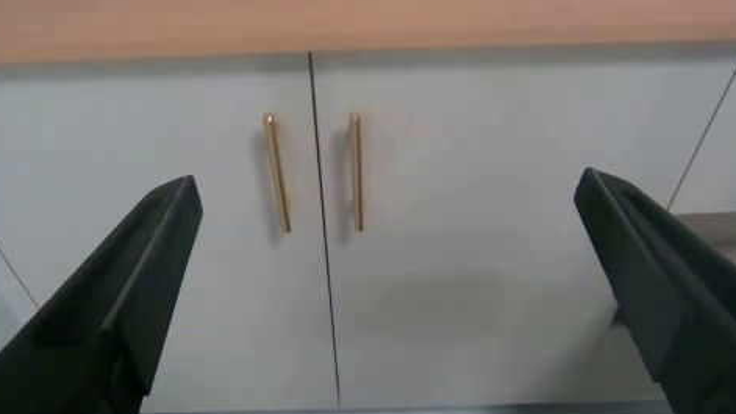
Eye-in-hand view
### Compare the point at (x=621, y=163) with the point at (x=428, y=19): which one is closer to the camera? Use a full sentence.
When the point at (x=621, y=163) and the point at (x=428, y=19) are compared by distance to the camera, the closer is the point at (x=428, y=19).

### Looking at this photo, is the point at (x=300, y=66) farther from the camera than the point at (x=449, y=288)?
No

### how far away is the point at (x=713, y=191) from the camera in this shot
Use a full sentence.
In camera coordinates, the point at (x=713, y=191) has a depth of 55.7 cm.

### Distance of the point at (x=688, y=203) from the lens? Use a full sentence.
The point at (x=688, y=203) appears at a camera distance of 56.6 cm.

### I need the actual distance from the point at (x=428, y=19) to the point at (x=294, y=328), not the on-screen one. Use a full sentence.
The 3D distance between the point at (x=428, y=19) and the point at (x=294, y=328) comes to 42.7 cm.

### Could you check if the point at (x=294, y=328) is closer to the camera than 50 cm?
No

